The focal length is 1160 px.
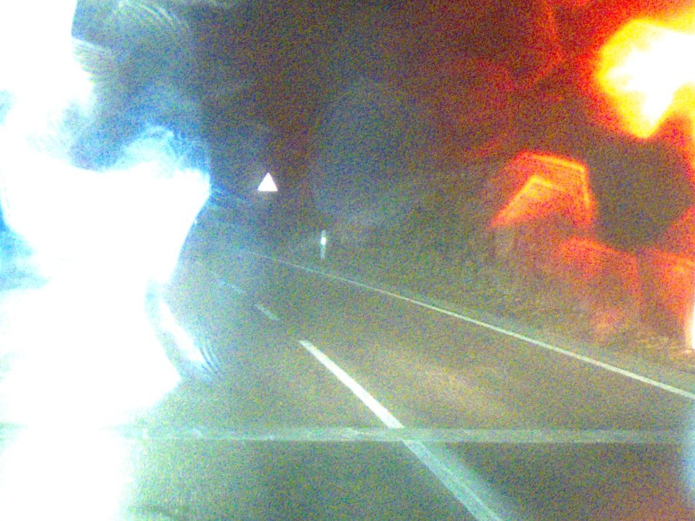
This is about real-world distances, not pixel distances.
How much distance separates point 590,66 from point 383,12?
22376 mm

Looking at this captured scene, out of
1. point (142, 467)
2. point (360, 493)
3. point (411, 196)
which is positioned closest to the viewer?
point (360, 493)

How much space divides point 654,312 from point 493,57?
21.0 m

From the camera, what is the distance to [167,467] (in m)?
7.39

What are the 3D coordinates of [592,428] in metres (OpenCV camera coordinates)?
(1.82, 1.20, 9.00)

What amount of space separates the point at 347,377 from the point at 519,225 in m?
10.1

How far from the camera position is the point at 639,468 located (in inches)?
303

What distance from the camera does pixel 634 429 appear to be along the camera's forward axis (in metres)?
9.01

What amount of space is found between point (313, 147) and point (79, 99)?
28.3 m

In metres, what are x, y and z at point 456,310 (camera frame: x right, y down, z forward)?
(1.81, 0.80, 19.91)

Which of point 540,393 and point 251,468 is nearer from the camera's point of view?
point 251,468

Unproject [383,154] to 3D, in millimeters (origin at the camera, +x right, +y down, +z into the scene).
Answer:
(1459, -4160, 48062)

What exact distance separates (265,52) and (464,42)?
48.4ft

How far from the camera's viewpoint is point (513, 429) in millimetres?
8812

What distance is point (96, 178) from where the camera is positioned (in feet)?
102

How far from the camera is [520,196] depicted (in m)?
21.3

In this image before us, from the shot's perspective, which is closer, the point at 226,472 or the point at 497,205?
the point at 226,472

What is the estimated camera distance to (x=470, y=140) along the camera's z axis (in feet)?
122

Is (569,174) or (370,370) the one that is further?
(569,174)

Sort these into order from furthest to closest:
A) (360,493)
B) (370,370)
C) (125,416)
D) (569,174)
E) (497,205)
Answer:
(497,205) > (569,174) > (370,370) > (125,416) > (360,493)

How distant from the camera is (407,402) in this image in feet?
32.3

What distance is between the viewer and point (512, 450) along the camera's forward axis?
8196 mm

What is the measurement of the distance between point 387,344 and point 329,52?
49123mm
